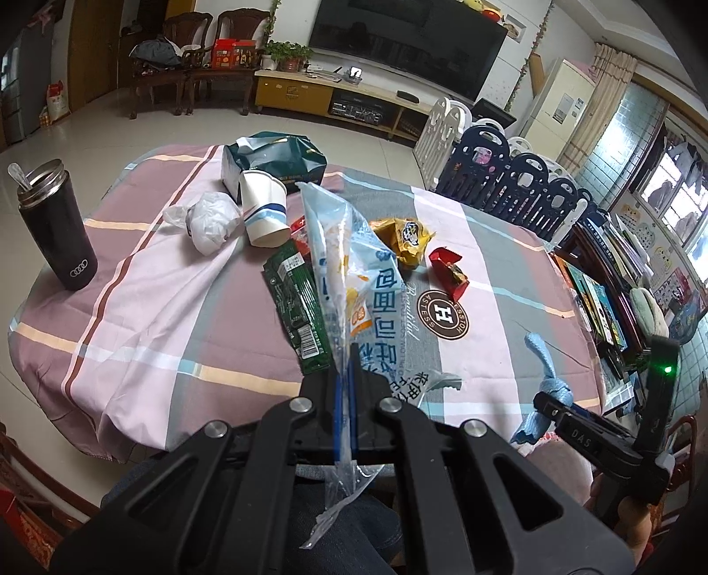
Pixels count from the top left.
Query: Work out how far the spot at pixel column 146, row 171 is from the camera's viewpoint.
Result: Around 38.6 cm.
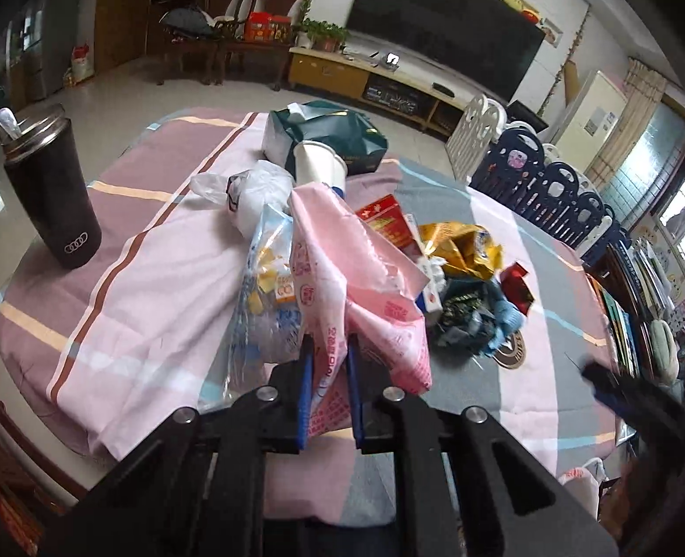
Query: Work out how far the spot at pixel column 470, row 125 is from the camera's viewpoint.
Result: Around 153.2 cm.
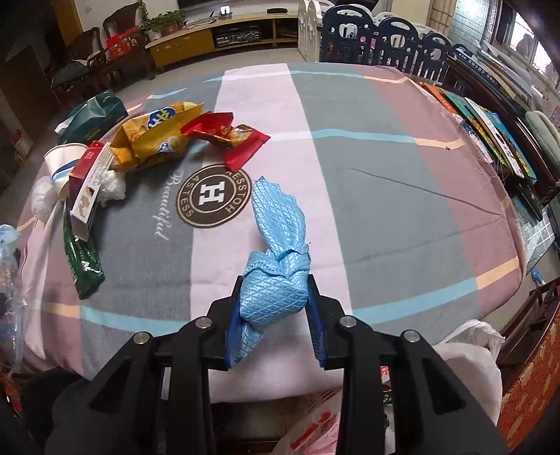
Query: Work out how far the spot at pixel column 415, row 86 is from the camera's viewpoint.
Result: Around 31.2 cm.
